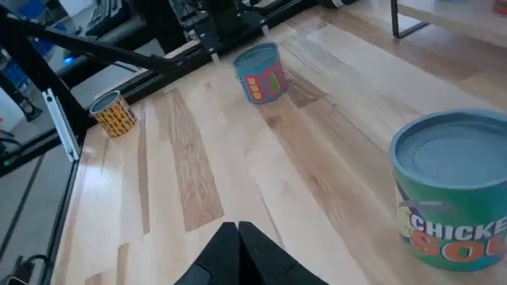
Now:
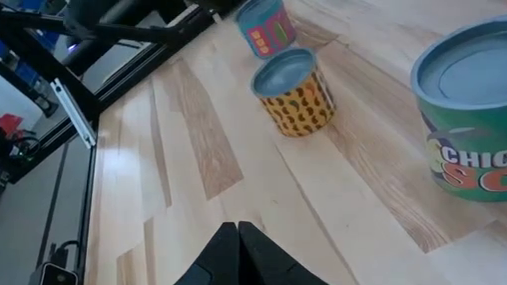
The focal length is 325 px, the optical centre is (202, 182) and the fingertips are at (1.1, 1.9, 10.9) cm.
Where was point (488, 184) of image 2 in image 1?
[448, 254]
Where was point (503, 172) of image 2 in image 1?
[462, 245]
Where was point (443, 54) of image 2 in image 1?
[420, 132]
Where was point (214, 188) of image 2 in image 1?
[193, 221]
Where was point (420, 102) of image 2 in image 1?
[395, 171]
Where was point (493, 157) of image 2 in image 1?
[455, 231]
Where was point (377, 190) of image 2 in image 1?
[350, 245]
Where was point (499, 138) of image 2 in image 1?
[462, 215]
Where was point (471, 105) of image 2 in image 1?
[441, 183]
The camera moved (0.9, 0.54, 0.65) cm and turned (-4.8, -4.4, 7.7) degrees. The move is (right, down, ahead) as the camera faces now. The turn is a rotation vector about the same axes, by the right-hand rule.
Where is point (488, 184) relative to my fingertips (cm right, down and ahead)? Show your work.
Match in image 1: (448, 254)
Lens distortion: small
With the camera's turn undone = (448, 254) rotated by (4.8, 4.4, -7.7) degrees = (493, 193)
Parallax in y = 193 - 184 = 9 px, too small to triangulate
Depth ≈ 18.3 cm
Right of the camera ≈ 16.3 cm
Down from the camera ≈ 0.1 cm
From the fingertips = (right, down, depth) - fingertips = (16.3, 0.1, 18.3) - (1.1, 1.9, 10.9) = (15.2, -1.8, 7.4) cm
Between the fingers? no
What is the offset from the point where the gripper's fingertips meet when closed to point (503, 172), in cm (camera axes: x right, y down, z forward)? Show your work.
Match in image 1: (462, 245)
Lens distortion: small
With the camera's turn undone = (462, 245) rotated by (4.8, 4.4, -7.7) degrees = (508, 181)
Parallax in y = 181 - 172 = 9 px, too small to triangulate
Depth ≈ 17.3 cm
Right of the camera ≈ 16.2 cm
Down from the camera ≈ -0.5 cm
From the fingertips = (right, down, depth) - fingertips = (16.2, -0.5, 17.3) - (1.1, 1.9, 10.9) = (15.1, -2.4, 6.4) cm
Between the fingers? no
